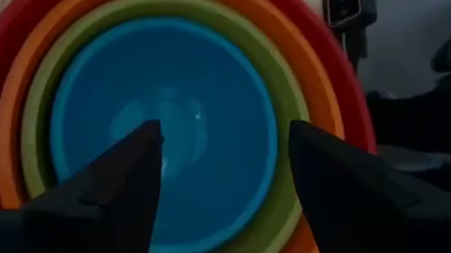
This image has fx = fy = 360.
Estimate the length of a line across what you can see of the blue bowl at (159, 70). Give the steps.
Actual span ≈ 15.0 cm
Edge pixels: (77, 54), (258, 206)
Apparent span = √((258 − 77)² + (206 − 54)²) = 236 px
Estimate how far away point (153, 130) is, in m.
0.10
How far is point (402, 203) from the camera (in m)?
0.06
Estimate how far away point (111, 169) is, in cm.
7.1
